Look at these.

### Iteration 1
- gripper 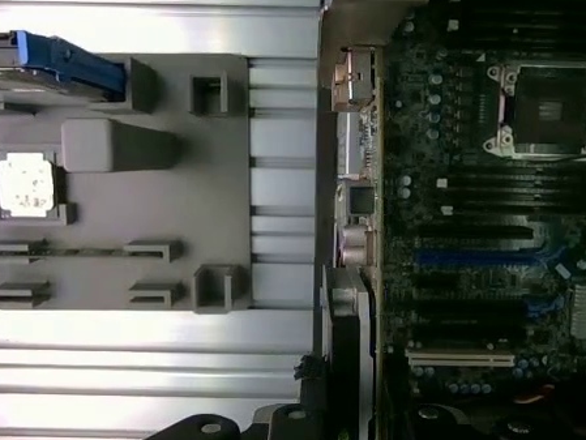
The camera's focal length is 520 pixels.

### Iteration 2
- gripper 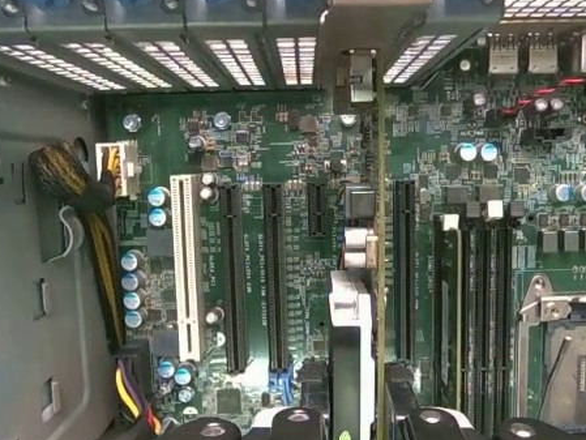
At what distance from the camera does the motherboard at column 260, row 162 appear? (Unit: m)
That's 0.246 metres.
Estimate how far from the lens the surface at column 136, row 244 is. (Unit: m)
That's 0.251 metres.
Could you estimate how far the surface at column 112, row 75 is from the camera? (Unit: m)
It's roughly 0.197 metres from the lens.

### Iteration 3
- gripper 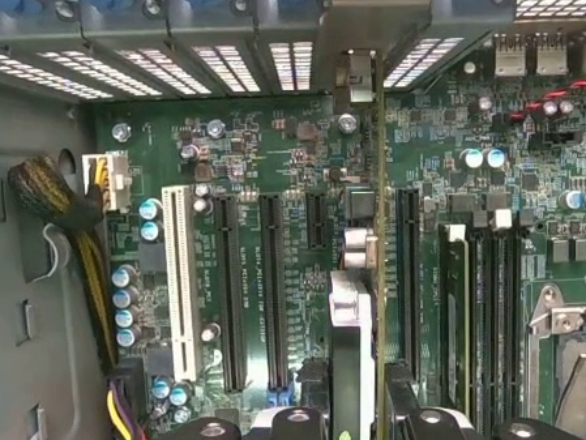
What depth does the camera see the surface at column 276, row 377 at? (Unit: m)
Close to 0.242 metres.
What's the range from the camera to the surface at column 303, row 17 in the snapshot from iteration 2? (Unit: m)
0.134 metres.
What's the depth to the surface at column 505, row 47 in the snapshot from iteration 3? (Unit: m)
Depth: 0.210 metres.

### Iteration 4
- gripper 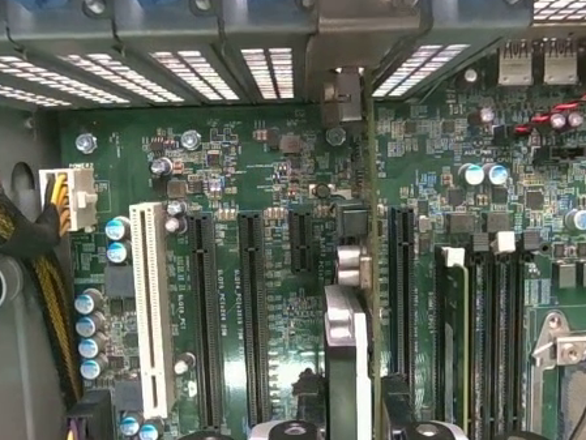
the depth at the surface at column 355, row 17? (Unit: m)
Its depth is about 0.101 metres.
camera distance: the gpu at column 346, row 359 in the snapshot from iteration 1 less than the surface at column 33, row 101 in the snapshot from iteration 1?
Yes
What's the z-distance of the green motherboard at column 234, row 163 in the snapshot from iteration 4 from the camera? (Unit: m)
It's 0.214 metres away.
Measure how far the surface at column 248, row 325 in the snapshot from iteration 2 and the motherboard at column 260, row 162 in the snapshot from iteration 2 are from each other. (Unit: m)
0.079 metres
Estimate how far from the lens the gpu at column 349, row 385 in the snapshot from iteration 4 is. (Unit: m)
Roughly 0.132 metres.
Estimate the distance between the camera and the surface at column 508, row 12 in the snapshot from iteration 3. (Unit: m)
That's 0.120 metres.
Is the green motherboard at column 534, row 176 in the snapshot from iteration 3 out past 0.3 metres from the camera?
No
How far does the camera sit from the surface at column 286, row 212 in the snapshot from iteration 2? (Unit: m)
Roughly 0.248 metres.
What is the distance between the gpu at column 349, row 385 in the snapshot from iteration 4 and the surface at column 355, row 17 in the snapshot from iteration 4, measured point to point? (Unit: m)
My estimate is 0.089 metres.
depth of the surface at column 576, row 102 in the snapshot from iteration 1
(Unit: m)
Maybe 0.385 metres.
